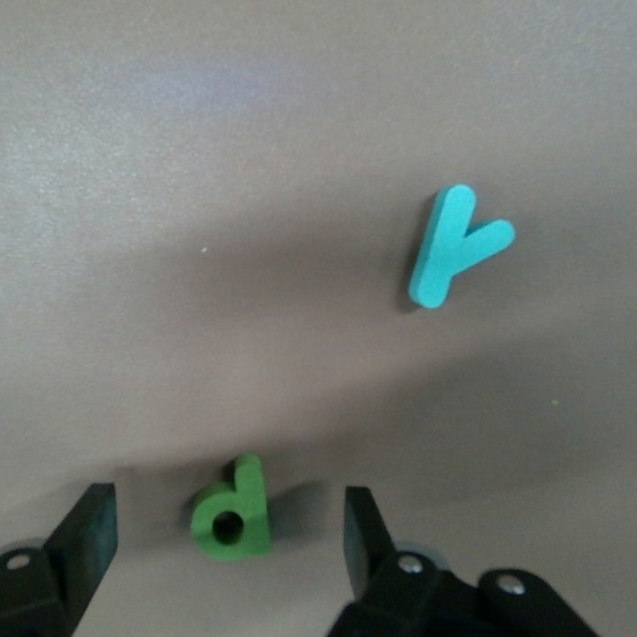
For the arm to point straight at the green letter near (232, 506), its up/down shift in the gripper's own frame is 0.3 cm up.
